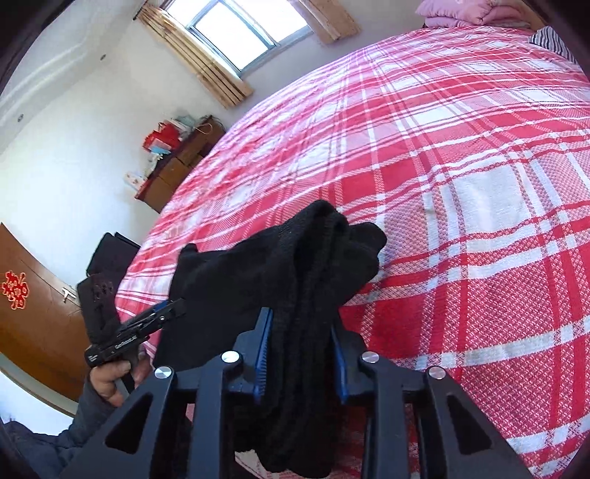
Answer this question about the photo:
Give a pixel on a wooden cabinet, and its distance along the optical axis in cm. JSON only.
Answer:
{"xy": [177, 166], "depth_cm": 185.4}

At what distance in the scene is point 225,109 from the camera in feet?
7.083

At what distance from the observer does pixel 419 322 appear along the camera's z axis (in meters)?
0.096

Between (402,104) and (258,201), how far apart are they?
0.251 meters

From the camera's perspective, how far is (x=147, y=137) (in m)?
1.924

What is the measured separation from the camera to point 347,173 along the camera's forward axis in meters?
0.210

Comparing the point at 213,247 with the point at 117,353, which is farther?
the point at 213,247

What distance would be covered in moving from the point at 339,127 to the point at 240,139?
542 mm

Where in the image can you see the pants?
[258, 280]

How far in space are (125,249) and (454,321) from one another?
2390 millimetres

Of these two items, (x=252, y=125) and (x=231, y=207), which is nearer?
(x=231, y=207)

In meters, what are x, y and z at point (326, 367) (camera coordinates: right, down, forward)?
(0.013, 0.053, 0.094)

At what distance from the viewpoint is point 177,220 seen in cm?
57.8

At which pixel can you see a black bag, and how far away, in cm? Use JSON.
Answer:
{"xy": [111, 251], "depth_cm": 162.2}

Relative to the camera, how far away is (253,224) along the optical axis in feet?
0.904

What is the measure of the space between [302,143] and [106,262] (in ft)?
7.163

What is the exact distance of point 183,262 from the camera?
272 mm

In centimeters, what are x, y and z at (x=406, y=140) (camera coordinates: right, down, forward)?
(10.8, -11.0, 18.3)

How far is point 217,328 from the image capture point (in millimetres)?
186

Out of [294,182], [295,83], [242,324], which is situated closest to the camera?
[242,324]
